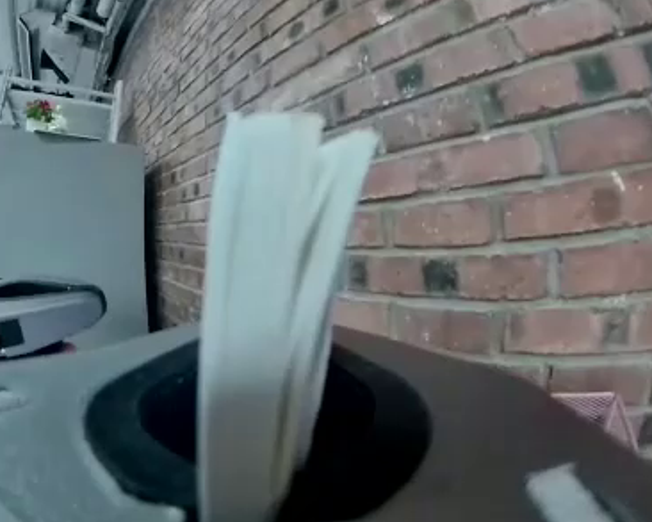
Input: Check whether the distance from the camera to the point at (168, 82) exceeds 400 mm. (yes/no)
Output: yes
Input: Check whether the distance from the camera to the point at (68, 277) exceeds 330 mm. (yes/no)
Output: yes
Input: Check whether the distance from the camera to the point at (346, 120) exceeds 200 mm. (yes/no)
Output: yes
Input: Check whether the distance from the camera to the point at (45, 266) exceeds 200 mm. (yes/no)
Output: yes
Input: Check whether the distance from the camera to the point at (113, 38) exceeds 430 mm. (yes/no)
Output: yes
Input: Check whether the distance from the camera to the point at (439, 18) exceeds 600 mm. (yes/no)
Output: no
